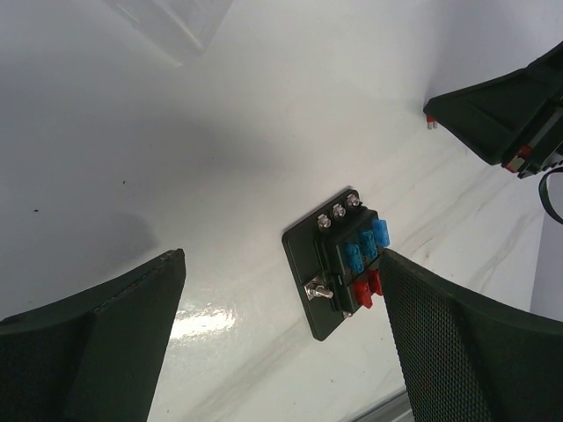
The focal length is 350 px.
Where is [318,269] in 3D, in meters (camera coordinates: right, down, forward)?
(0.024, 0.037, 0.223)

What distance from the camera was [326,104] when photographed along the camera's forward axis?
0.716 ft

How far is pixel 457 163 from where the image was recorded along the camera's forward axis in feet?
1.136

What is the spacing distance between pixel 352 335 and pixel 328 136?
0.499 feet

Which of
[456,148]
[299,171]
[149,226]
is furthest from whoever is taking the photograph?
[456,148]

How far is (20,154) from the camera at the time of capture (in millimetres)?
123

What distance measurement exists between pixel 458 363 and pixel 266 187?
133 mm

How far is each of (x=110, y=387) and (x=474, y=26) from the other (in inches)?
16.15

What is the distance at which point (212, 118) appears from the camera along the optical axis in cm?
16.9

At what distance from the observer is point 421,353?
0.106 meters

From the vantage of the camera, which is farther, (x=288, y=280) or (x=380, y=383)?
(x=380, y=383)

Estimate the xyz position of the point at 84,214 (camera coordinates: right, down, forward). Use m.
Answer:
(-0.080, 0.001, 0.138)

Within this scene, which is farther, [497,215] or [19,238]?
[497,215]

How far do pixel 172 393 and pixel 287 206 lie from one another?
0.384 feet

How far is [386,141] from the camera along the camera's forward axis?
0.264 m

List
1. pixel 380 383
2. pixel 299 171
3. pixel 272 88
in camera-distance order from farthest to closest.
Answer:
1. pixel 380 383
2. pixel 299 171
3. pixel 272 88

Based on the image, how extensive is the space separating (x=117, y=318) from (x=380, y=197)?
218mm

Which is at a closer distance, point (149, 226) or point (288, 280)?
point (149, 226)

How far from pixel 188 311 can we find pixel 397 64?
0.752ft

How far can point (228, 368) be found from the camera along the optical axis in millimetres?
194

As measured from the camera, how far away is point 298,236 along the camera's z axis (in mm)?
209

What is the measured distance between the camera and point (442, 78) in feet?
1.007

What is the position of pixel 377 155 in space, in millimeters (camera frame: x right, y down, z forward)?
(72, -43, 259)
